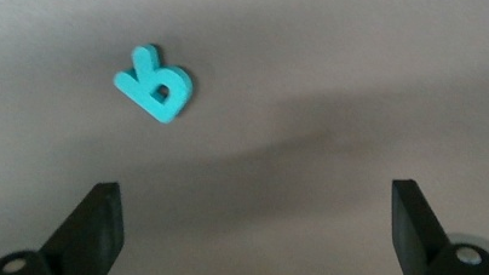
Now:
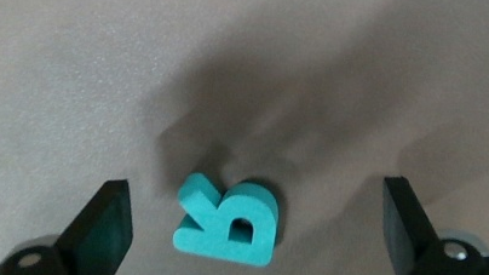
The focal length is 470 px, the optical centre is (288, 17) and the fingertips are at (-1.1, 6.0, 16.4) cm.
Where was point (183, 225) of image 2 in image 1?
[126, 71]
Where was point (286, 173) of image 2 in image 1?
[206, 74]
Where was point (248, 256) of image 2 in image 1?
[157, 111]
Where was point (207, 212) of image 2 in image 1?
[146, 71]
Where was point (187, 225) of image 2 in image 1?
[128, 73]
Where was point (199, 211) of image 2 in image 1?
[141, 68]
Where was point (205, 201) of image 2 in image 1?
[148, 64]
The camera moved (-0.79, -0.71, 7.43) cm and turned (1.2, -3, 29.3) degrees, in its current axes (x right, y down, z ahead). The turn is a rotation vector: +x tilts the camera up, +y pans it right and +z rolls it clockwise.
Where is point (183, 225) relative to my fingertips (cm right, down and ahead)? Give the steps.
Same point in image 1: (126, 71)
Lens distortion: small
With the camera's turn undone = (126, 71) rotated by (-1.2, 3, -29.3) degrees = (200, 145)
Shift in y = 145 - 225 = -80 px
Pixels from centre = 145 - 17 = 128 px
Depth = (focal length * move down - pixels from centre * move ahead) / shift = (470 * (-0.71) - 128 * 7.43) / (-80) = (-333.7 - 951.04) / (-80) = -1284.74 / (-80) = 16.1 cm
Right of the camera = (x - centre x) * depth / focal length = (183 - 288) * 16.1 / 470 = -3.6 cm
Down from the camera = (y - centre y) * depth / focal length = (225 - 17) * 16.1 / 470 = 7.1 cm
Offset = (right, down, depth) - fingertips = (-3.6, 7.1, 16.1) - (-1.1, 6.0, 16.4) = (-2.5, 1.1, -0.3) cm
Between the fingers? maybe
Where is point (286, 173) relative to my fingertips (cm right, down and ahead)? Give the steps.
Same point in image 1: (206, 74)
Lens distortion: small
With the camera's turn undone = (206, 74) rotated by (-1.2, 3, -29.3) degrees = (270, 110)
Shift in y = 110 - 173 = -63 px
Pixels from centre = 110 - 17 = 93 px
Depth = (focal length * move down - pixels from centre * move ahead) / shift = (470 * (-0.71) - 93 * 7.43) / (-63) = (-333.7 - 690.99) / (-63) = -1024.69 / (-63) = 16.3 cm
Right of the camera = (x - centre x) * depth / focal length = (286 - 288) * 16.3 / 470 = -0.1 cm
Down from the camera = (y - centre y) * depth / focal length = (173 - 17) * 16.3 / 470 = 5.4 cm
Offset = (right, down, depth) - fingertips = (-0.1, 5.4, 16.3) - (-1.1, 6.0, 16.4) = (1.0, -0.6, -0.1) cm
Between the fingers? yes
